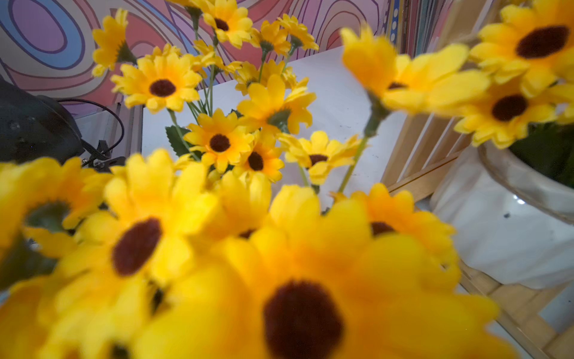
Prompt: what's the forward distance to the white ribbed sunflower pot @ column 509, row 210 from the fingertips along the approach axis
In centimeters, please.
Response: 3.2 centimeters

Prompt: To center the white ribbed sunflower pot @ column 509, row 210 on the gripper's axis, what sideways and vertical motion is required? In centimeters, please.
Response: 12.9 centimeters to the right / 2.3 centimeters up

